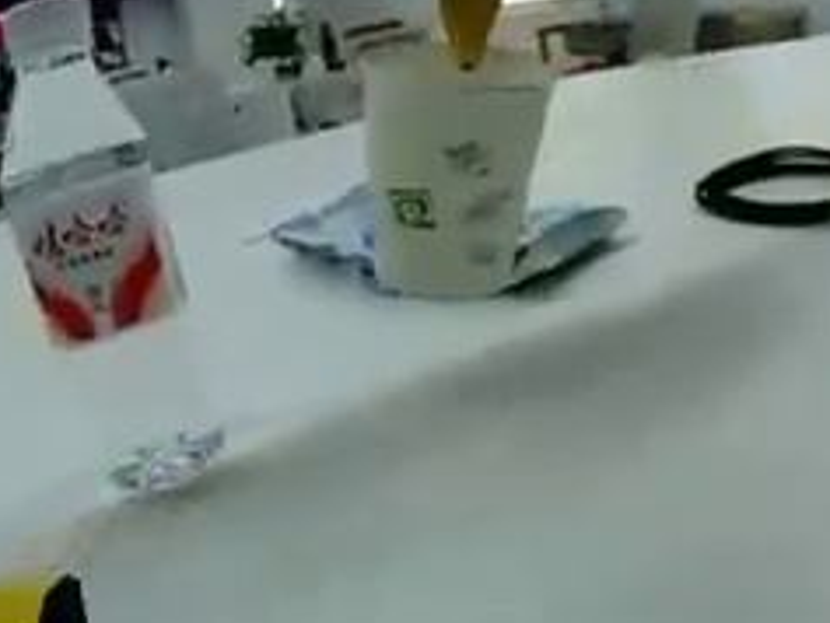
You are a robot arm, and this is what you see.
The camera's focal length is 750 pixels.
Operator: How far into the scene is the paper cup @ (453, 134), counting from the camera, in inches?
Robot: Approx. 9.3 in
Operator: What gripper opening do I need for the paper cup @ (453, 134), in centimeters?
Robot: Approx. 5.5 cm
